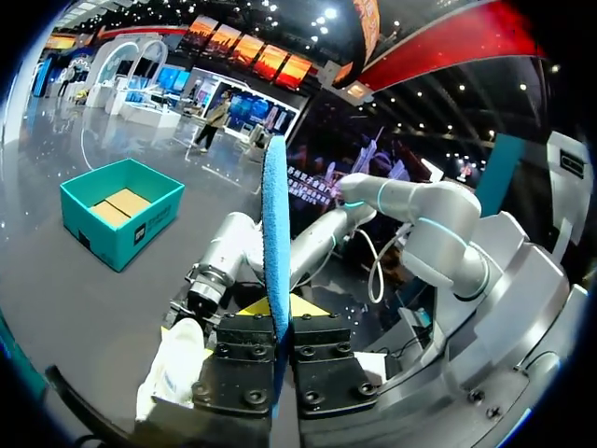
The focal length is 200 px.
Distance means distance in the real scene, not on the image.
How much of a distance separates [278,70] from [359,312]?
25.360 ft

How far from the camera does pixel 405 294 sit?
76.88 inches

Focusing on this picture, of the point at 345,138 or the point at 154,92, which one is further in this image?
the point at 154,92

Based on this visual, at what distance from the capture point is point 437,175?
5817 mm

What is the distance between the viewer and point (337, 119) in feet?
6.112

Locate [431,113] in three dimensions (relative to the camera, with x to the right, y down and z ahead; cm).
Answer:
(513.0, -395.8, 499.0)

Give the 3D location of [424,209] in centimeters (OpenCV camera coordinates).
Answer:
(24.9, -2.3, 30.5)

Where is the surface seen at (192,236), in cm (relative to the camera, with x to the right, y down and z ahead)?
(-36.0, 5.3, 66.6)

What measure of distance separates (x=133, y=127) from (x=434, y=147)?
9.676m

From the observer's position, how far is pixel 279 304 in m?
0.087

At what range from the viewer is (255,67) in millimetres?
5650

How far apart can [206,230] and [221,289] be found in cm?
43.4

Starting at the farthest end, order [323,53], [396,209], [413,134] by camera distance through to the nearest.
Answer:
[413,134] → [323,53] → [396,209]

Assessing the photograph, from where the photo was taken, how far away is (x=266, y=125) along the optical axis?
661.6cm

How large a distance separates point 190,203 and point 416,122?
27.309 feet

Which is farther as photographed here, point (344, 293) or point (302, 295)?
point (344, 293)

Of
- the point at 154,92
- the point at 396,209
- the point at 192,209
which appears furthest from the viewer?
the point at 154,92

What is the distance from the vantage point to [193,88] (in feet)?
18.574

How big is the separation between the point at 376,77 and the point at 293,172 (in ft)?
16.680

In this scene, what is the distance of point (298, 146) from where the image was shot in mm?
2031

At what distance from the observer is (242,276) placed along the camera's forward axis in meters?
0.635

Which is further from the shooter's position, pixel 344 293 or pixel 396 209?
pixel 344 293

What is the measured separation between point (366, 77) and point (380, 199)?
21.431ft
